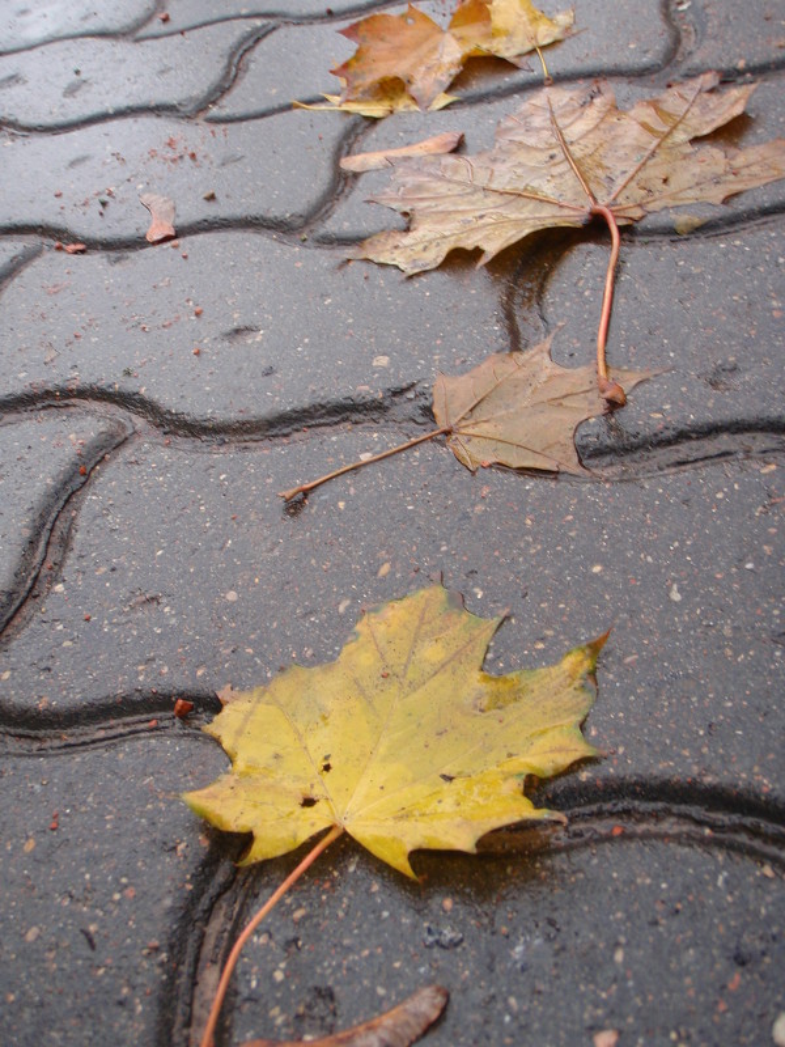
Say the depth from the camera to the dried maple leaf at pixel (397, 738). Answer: About 0.418 m
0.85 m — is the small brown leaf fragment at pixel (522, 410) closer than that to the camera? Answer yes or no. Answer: Yes
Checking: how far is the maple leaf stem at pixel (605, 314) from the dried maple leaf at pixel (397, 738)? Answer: About 0.193 m
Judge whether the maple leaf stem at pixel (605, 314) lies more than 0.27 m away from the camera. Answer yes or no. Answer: Yes
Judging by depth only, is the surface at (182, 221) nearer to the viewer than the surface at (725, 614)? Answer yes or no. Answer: No
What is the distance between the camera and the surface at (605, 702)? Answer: About 0.430 m
